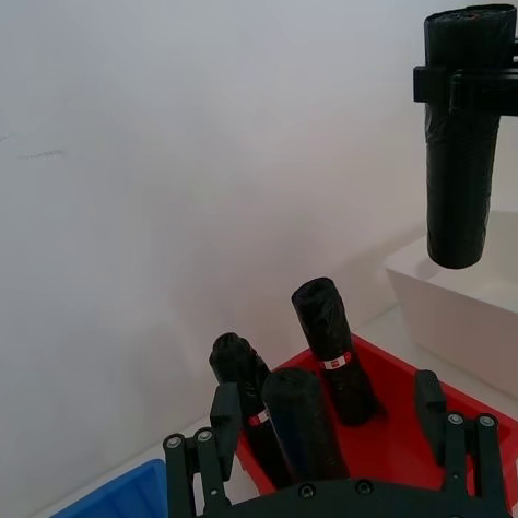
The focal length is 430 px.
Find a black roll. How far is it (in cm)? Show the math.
Location: (318, 304)
Endpoints: (316, 359), (353, 345)
Size in pixels = √((353 - 316)² + (359 - 345)²) = 40 px
Real size ≈ 3.9 cm
Distance = focal length · real size / size in pixels = 430 · 3.9 / 40 = 41.9 cm
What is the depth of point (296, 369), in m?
0.296
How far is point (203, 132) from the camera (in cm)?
48.2
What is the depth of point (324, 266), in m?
0.593
